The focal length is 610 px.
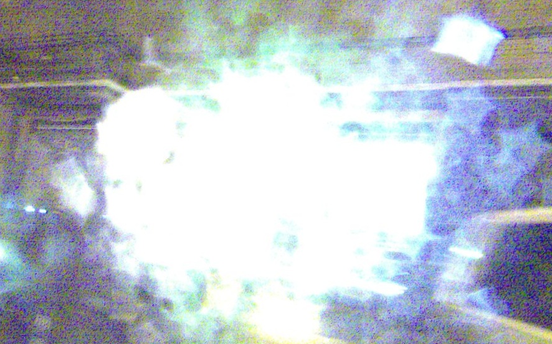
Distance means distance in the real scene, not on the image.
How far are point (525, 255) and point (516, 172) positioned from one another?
7439 millimetres

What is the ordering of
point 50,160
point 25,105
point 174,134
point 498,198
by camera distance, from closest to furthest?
1. point 498,198
2. point 174,134
3. point 25,105
4. point 50,160

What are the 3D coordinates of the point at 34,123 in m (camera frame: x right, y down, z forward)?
(-5.84, -1.19, 14.40)

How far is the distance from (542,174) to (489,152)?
871 mm

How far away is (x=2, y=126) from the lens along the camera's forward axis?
15.0 meters

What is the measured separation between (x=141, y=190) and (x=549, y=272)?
10.5 meters

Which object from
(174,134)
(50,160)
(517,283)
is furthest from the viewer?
(50,160)

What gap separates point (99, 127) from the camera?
13.6 m

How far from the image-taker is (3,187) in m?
14.7

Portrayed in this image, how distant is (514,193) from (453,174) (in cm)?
95

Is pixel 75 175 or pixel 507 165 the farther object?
pixel 75 175

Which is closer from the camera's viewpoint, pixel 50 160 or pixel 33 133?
pixel 33 133

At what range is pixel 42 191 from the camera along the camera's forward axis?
14650mm

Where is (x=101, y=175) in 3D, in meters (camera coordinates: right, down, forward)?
(-3.91, 0.02, 13.50)

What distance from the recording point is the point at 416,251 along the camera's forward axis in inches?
437

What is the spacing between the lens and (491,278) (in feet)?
14.0

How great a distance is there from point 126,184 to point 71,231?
13.3ft

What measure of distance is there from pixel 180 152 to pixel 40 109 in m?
3.54

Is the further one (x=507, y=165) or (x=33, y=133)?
(x=33, y=133)

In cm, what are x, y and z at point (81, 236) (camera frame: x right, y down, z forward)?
(-300, 93, 917)

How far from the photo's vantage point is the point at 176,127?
13.2 meters

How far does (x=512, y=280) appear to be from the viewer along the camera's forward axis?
148 inches

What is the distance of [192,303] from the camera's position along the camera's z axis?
191 cm
